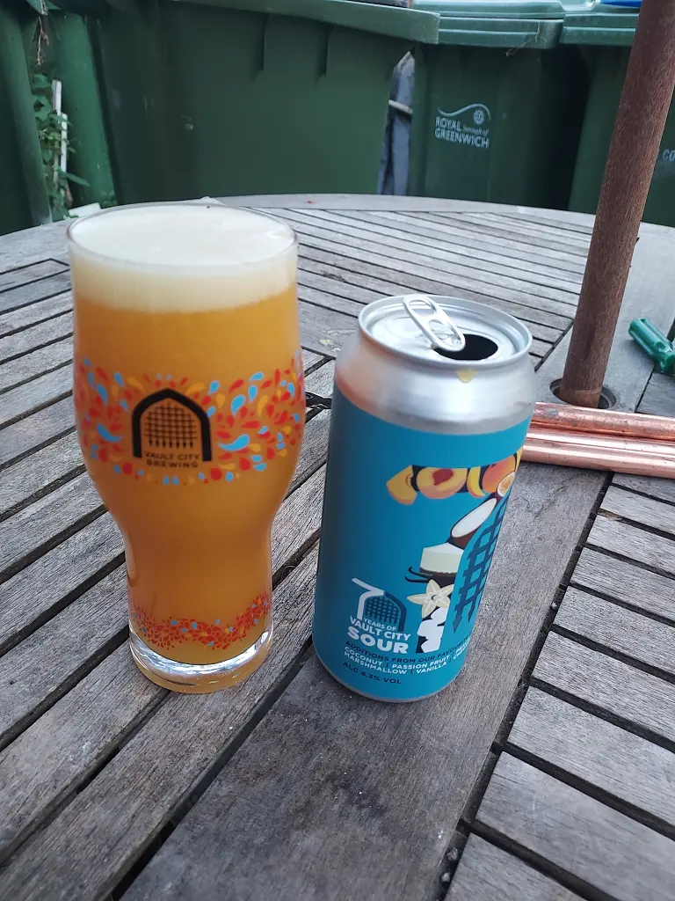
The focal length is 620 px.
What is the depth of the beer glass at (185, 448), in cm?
22.3
